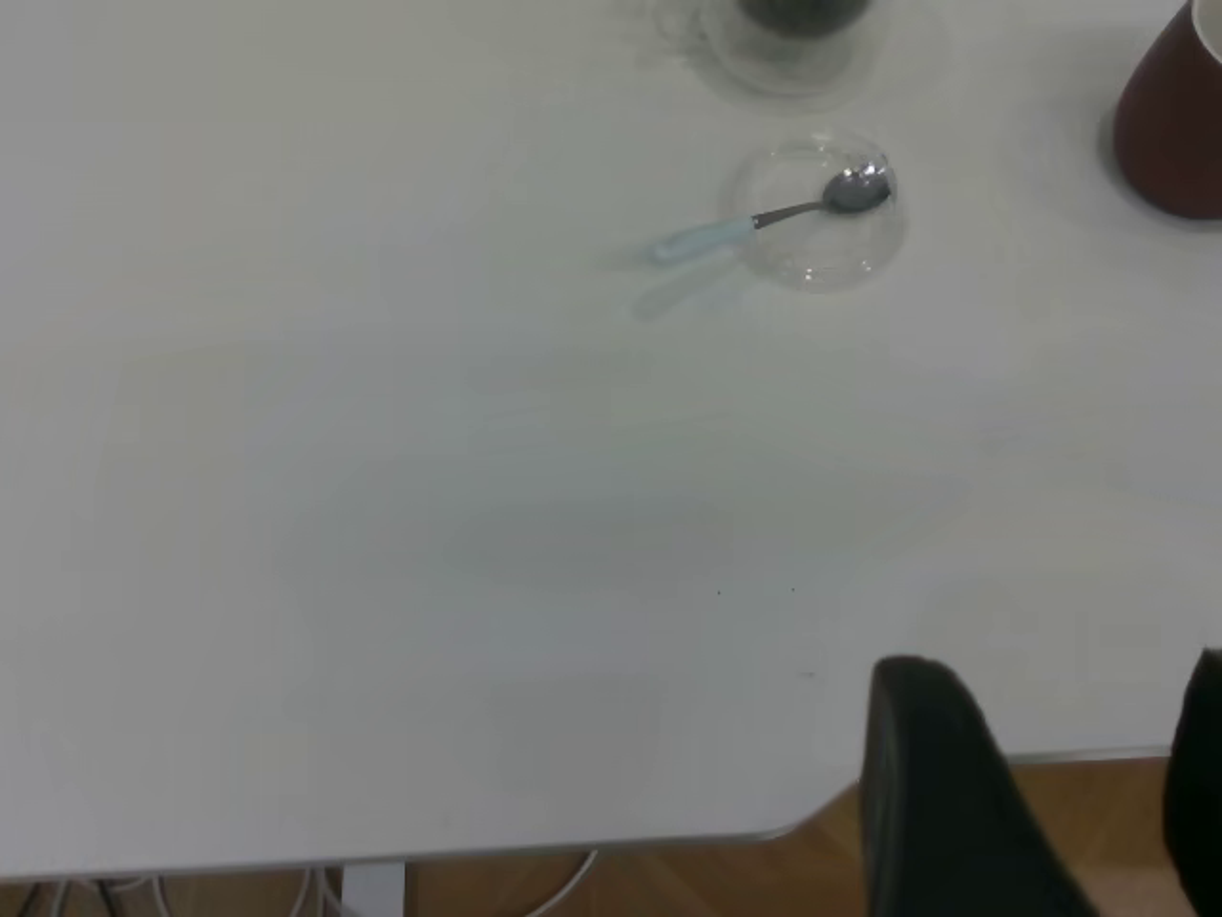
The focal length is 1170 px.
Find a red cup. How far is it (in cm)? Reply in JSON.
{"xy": [1169, 113], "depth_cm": 53.5}
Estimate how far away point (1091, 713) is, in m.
0.46
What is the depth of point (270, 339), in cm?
52.8
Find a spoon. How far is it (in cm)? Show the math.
Location: (854, 191)
Opposite edges: (654, 257), (888, 179)
Size in pixels = sqrt((888 - 654)^2 + (257 - 179)^2) = 247 px
Real size ≈ 12.0 cm
Depth = focal length * real size / size in pixels = 1170 * 12.0 / 247 = 56.8 cm
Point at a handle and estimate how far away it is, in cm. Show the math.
Location: (690, 243)
Opposite edges: (654, 256), (753, 222)
Size in pixels = sqrt((753 - 654)^2 + (256 - 222)^2) = 105 px
Real size ≈ 5.1 cm
Depth = focal length * real size / size in pixels = 1170 * 5.1 / 105 = 56.8 cm
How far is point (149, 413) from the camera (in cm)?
51.1
